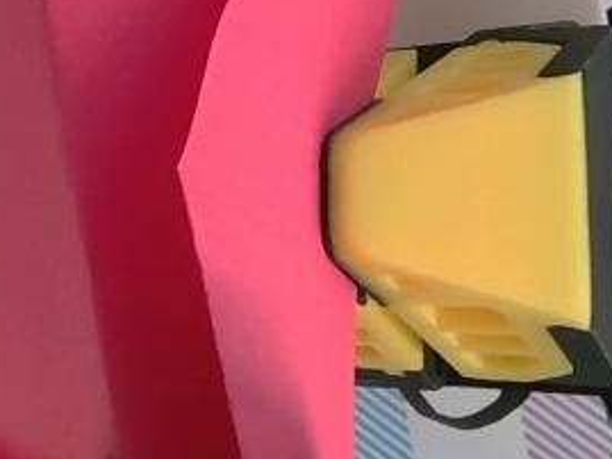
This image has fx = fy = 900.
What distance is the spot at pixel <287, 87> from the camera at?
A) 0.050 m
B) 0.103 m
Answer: B
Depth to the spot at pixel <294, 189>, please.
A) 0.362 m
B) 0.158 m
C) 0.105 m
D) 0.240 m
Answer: C
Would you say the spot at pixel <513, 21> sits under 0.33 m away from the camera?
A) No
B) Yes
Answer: B
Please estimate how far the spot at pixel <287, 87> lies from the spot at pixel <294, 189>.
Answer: 0.012 m
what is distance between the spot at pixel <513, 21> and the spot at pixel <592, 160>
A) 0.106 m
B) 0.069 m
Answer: B
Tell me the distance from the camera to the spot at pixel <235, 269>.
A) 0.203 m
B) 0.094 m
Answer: B
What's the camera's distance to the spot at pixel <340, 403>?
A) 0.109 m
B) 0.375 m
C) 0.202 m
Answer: A
